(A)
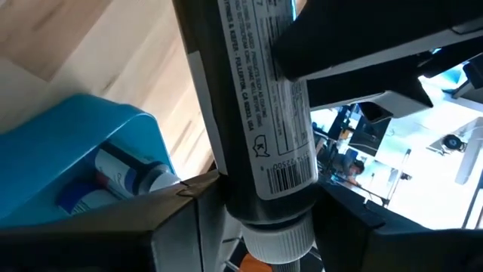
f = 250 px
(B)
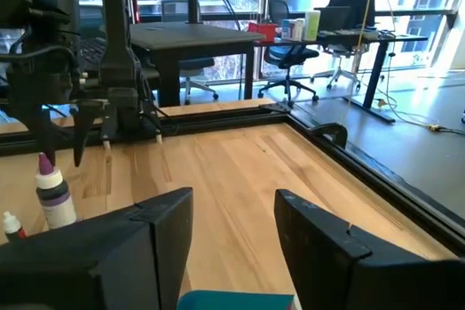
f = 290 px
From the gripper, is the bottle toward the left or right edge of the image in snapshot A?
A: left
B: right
A
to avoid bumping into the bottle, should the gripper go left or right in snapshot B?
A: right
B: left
A
